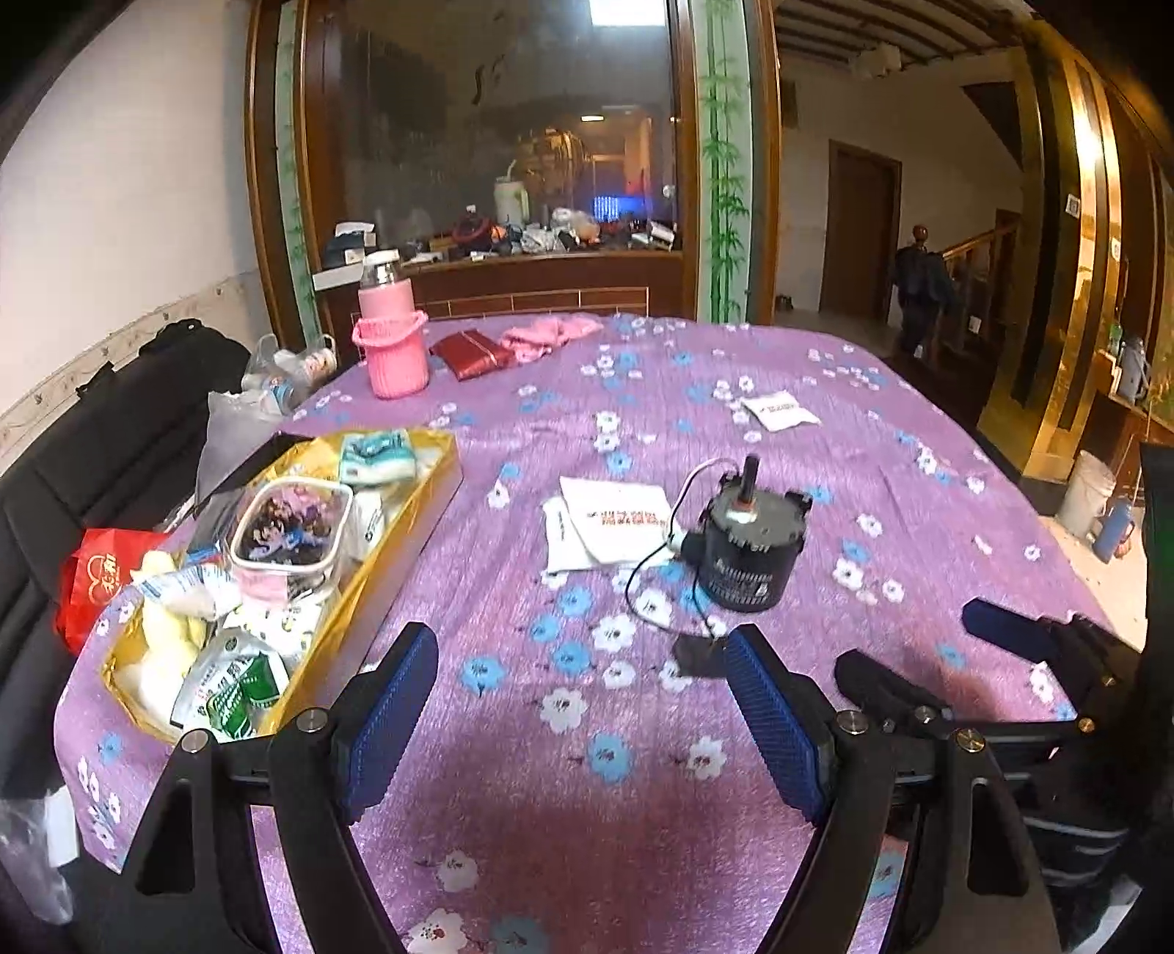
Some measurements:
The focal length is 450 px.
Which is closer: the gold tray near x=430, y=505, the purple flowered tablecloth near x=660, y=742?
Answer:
the purple flowered tablecloth
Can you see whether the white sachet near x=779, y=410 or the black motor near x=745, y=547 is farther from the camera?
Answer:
the white sachet
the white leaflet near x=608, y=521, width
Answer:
around 2.5 in
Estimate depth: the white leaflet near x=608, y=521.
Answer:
around 11.4 in
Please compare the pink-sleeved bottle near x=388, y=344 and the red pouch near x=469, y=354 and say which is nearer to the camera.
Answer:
the pink-sleeved bottle
